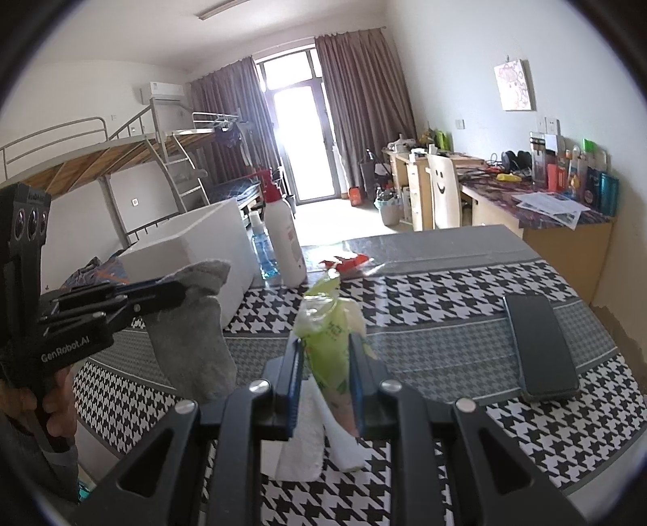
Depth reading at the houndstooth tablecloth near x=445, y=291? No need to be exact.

33 centimetres

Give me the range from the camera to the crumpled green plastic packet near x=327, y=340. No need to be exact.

10 centimetres

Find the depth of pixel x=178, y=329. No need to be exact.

17 centimetres

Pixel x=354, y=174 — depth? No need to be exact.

351 centimetres

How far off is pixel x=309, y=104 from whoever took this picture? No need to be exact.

320 centimetres

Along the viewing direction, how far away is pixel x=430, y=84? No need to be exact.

190 centimetres

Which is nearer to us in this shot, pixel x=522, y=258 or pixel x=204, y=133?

pixel x=522, y=258

